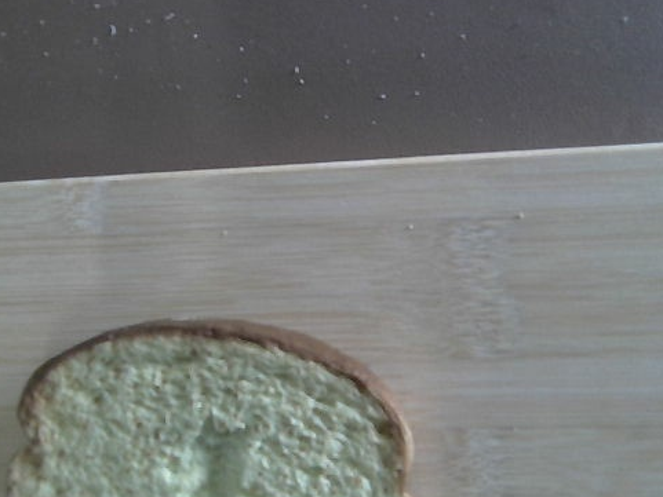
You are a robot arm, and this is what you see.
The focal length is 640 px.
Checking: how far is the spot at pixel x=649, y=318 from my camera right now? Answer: 173 millimetres
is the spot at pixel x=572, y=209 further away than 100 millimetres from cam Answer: yes
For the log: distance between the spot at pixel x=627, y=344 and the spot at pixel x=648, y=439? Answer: 27 millimetres
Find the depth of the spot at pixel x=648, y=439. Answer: 176 millimetres
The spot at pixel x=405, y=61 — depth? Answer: 190 millimetres
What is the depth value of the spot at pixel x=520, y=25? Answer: 187 millimetres
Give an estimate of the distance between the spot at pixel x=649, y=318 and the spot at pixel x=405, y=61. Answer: 100 millimetres
